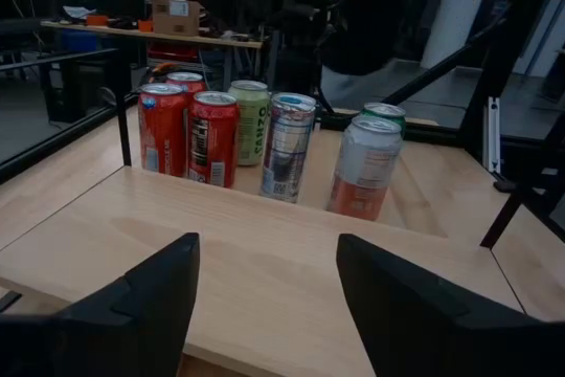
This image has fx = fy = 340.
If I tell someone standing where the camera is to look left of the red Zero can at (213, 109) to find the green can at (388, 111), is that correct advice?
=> no
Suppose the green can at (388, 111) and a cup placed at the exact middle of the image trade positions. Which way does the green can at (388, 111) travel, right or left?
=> left
